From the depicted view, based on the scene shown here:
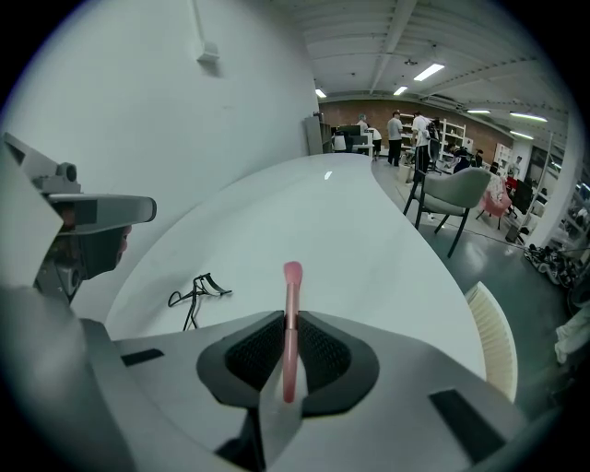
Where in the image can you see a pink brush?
(292, 274)

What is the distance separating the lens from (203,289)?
14.7cm

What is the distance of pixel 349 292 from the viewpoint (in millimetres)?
126

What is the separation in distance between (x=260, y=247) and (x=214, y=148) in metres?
0.502

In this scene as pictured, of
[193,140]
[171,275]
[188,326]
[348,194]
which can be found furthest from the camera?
[193,140]

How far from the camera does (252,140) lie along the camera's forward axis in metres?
0.602

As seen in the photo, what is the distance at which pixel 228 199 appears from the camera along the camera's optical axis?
1.285ft

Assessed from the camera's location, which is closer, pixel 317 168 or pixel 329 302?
pixel 329 302

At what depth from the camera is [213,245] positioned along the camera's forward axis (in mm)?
224

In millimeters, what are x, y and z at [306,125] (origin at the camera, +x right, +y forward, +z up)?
(146, 1126, 1146)

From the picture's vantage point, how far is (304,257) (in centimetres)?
17.0

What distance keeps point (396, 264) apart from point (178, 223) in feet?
1.662

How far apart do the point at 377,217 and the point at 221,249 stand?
25.8cm

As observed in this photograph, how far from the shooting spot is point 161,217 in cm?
32.0

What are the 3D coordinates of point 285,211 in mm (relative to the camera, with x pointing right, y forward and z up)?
(-12, 266, 61)

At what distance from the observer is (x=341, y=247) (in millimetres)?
172

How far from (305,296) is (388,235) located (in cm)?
14.1

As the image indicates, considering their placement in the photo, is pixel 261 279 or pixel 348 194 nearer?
pixel 261 279
